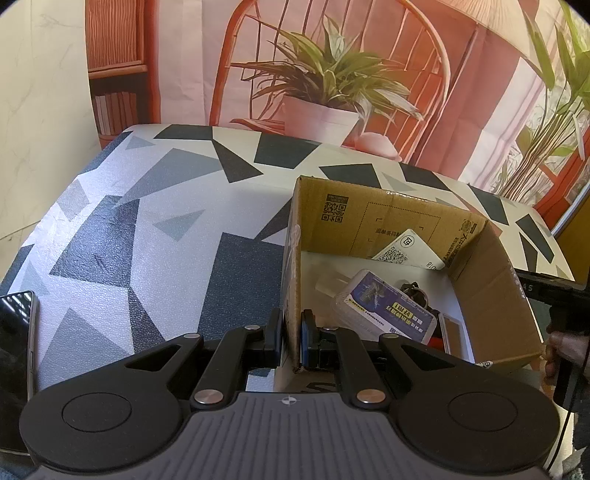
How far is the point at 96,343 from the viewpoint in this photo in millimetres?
195

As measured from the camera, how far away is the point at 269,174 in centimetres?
39.9

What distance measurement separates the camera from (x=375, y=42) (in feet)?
1.14

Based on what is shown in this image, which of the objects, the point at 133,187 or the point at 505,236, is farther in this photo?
the point at 505,236

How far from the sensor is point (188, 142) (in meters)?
0.43

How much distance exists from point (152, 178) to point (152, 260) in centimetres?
15.7

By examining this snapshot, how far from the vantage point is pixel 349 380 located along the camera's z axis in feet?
0.22

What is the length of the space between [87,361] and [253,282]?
0.606ft

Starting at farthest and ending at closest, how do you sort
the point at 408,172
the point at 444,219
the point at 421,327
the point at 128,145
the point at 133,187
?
the point at 408,172
the point at 128,145
the point at 133,187
the point at 444,219
the point at 421,327

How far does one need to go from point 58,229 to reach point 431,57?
63.5 centimetres

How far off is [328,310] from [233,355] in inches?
6.29

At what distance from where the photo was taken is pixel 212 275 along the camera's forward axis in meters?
0.27

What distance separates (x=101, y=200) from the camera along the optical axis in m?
0.31

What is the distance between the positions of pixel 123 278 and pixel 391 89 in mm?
503

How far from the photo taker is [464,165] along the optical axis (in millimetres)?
499

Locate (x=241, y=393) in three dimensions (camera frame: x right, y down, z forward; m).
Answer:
(-0.012, 0.036, 0.061)

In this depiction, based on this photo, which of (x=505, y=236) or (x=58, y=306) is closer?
(x=58, y=306)

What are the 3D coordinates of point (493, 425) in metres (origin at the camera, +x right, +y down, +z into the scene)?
(0.046, 0.040, 0.039)

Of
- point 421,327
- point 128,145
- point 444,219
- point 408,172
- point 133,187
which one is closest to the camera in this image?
point 421,327

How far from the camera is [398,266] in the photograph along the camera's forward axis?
0.920 ft

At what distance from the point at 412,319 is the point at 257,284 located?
5.89 inches

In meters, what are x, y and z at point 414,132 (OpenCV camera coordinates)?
(0.246, -0.229, 0.469)

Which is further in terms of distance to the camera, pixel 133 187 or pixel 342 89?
pixel 342 89
